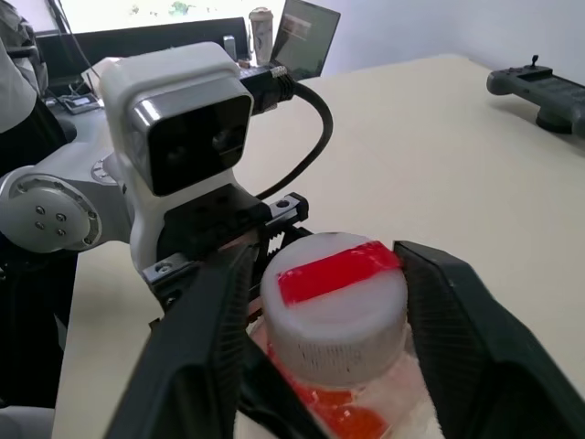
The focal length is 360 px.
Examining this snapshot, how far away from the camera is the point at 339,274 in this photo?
96mm

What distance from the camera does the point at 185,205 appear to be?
15.6 cm

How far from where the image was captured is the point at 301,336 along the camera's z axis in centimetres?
8.7

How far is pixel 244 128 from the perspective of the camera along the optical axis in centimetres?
14.1

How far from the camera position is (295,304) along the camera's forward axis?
0.303 feet

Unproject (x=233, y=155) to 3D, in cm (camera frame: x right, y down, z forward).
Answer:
(-2.3, -2.7, 15.2)

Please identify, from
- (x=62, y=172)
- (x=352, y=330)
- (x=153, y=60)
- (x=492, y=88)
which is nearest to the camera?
(x=352, y=330)

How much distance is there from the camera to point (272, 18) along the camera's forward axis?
1163mm

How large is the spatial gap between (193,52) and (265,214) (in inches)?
2.63

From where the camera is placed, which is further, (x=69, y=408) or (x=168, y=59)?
(x=69, y=408)

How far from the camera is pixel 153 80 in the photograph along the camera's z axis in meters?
0.11

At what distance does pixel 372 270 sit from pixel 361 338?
0.02 m

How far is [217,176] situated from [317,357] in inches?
3.75

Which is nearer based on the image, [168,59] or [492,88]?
[168,59]

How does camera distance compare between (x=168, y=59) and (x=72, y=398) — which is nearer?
(x=168, y=59)

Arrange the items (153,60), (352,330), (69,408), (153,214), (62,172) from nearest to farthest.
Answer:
(352,330) < (153,60) < (153,214) < (62,172) < (69,408)

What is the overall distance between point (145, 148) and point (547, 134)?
23.22 inches

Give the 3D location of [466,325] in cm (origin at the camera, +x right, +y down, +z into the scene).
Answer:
(3.2, 1.9, 6.4)

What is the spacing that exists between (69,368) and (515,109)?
690 millimetres

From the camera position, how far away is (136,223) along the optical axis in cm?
15.6

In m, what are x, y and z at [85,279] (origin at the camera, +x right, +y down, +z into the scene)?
(-0.205, 0.059, 0.362)

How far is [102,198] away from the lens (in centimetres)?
20.8
